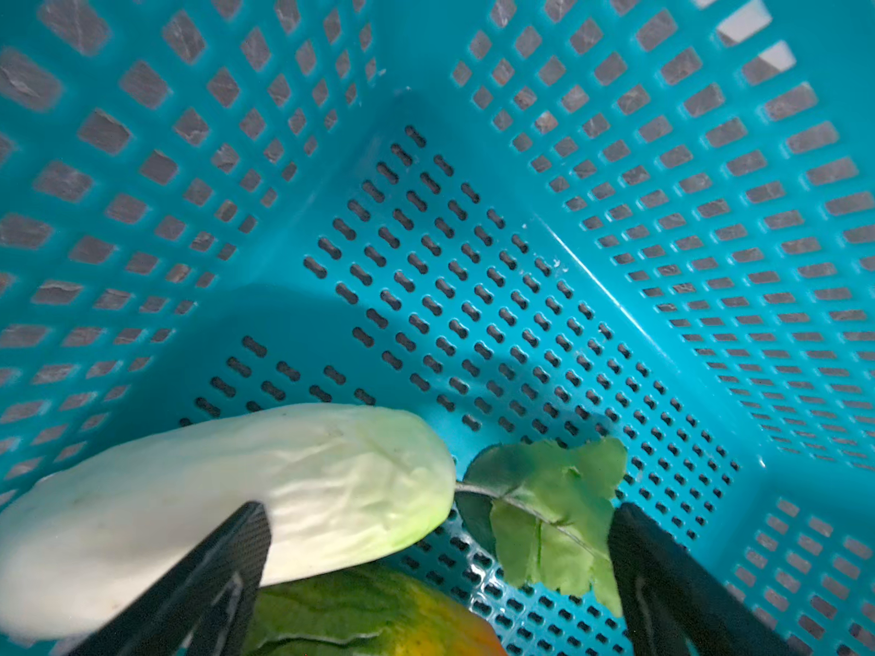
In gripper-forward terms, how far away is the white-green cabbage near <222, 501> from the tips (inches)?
0.4
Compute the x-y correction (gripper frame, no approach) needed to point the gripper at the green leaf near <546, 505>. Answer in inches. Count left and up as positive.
(-1.6, -1.1)
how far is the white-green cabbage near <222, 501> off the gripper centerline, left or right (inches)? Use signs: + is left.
+2.4
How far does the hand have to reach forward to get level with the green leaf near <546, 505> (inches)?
1.1
